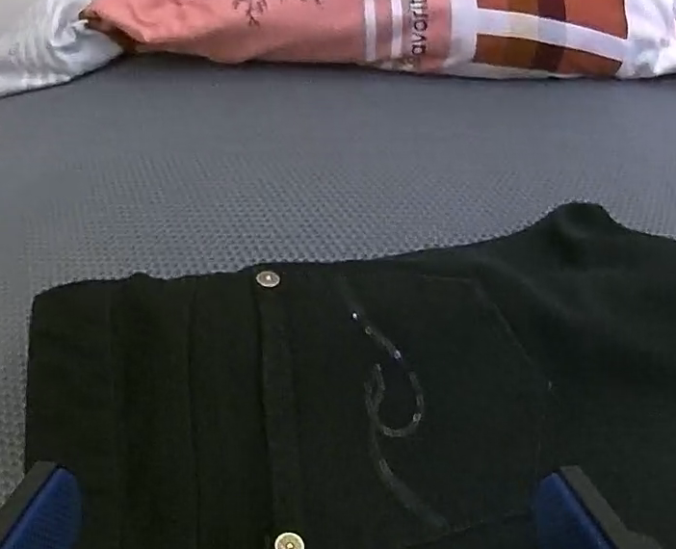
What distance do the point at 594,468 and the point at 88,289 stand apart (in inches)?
8.85

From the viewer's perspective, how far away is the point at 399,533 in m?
0.195

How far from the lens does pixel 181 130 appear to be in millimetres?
446

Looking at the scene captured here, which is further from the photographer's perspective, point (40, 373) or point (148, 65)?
point (148, 65)

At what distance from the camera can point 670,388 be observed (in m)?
0.247

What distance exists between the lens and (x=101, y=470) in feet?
0.621

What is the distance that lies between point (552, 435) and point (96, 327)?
0.629 feet

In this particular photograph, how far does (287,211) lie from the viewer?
1.206ft

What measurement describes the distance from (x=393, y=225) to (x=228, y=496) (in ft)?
0.679

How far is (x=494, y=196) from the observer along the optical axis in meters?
0.385

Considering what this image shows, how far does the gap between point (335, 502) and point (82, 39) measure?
0.513m

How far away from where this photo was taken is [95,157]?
421mm

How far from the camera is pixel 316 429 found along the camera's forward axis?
0.217 meters

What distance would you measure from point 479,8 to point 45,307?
1.398 feet

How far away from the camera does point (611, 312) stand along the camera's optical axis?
0.899ft

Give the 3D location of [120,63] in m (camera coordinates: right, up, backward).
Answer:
(-0.223, 0.223, -0.561)

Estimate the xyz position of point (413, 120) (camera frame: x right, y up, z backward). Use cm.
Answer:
(6.1, 12.2, -45.8)

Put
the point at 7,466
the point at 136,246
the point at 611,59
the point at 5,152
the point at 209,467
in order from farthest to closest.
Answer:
the point at 611,59
the point at 5,152
the point at 136,246
the point at 7,466
the point at 209,467

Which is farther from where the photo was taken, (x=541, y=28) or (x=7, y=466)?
(x=541, y=28)

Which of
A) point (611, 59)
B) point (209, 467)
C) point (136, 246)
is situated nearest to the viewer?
point (209, 467)

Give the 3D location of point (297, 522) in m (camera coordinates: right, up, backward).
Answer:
(-0.014, -0.086, -0.193)

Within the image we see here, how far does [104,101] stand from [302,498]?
16.94 inches

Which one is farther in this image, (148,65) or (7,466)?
(148,65)
